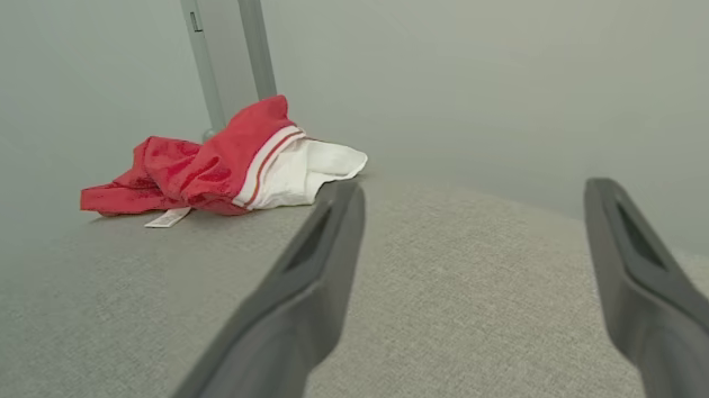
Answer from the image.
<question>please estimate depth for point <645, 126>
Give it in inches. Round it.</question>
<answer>23</answer>
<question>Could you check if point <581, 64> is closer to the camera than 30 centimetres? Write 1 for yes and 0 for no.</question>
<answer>0</answer>
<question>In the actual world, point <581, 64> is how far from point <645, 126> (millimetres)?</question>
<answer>105</answer>
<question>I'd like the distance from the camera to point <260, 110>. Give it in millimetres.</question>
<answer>554</answer>
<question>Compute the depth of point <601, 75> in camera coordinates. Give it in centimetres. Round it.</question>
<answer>60</answer>
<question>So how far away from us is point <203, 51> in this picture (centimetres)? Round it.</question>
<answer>95</answer>
